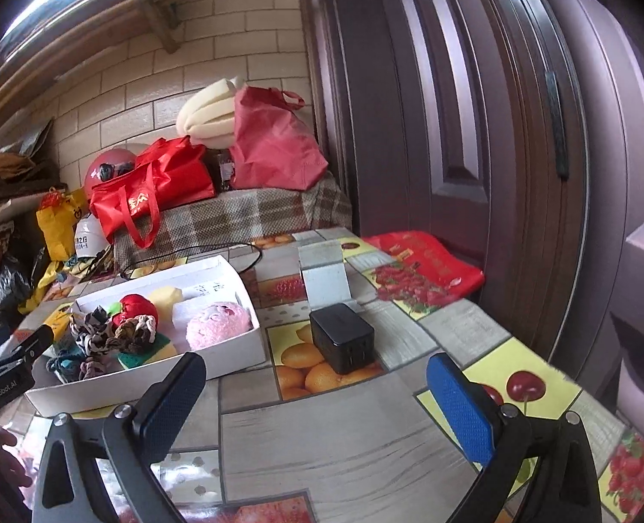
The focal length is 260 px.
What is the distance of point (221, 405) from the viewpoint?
0.192 m

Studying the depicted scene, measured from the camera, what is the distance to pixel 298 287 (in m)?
0.397

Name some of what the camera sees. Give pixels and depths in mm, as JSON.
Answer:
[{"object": "box", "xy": [229, 351], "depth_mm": 220}, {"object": "metal stand", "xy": [324, 276], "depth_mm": 339}, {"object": "black charger block", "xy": [343, 336], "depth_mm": 219}, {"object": "red bag", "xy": [426, 261], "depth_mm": 635}]

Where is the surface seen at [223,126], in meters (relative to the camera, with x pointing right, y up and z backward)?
(-0.297, 0.417, -0.695)

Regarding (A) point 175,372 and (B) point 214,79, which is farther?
(B) point 214,79

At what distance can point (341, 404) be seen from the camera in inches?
7.46

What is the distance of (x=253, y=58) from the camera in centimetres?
84.3

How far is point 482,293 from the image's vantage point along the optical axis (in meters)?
0.538

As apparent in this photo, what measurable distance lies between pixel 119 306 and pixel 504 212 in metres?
0.661

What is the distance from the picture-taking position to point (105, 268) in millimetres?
670

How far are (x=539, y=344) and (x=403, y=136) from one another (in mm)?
677

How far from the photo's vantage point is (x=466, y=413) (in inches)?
2.63

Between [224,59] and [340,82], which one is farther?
[224,59]

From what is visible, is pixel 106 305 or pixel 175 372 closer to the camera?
pixel 175 372

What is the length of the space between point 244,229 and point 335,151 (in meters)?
0.381

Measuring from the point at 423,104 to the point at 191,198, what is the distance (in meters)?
0.708

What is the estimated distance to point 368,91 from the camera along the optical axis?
0.659 metres

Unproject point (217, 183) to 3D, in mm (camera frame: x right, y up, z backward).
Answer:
(-351, 266, -818)
